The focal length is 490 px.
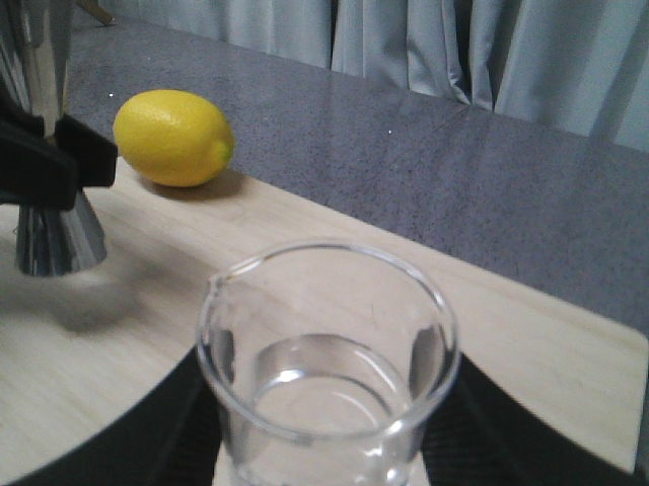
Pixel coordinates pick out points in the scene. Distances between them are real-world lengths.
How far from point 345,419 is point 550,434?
6.5 centimetres

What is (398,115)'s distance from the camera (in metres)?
0.557

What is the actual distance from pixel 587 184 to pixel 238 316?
421 millimetres

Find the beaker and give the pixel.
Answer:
[329, 365]

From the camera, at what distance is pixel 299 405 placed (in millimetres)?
133

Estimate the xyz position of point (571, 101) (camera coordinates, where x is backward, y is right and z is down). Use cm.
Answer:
(-55.3, 26.8, -14.5)

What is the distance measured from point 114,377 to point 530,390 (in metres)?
0.186

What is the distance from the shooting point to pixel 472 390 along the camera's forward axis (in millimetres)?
87

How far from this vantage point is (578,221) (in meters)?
0.391

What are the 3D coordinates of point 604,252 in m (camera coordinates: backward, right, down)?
(-0.357, 0.197, 0.014)

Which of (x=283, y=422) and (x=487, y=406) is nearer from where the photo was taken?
(x=487, y=406)

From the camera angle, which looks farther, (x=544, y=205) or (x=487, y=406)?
(x=544, y=205)

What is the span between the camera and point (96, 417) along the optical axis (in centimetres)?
20.2

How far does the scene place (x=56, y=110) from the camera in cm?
20.2

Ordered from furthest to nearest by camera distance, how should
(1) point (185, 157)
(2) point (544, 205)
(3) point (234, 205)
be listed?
(2) point (544, 205)
(3) point (234, 205)
(1) point (185, 157)

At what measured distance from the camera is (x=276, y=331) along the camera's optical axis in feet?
0.398

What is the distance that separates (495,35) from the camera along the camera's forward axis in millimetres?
545

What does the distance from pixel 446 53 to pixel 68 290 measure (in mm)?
478
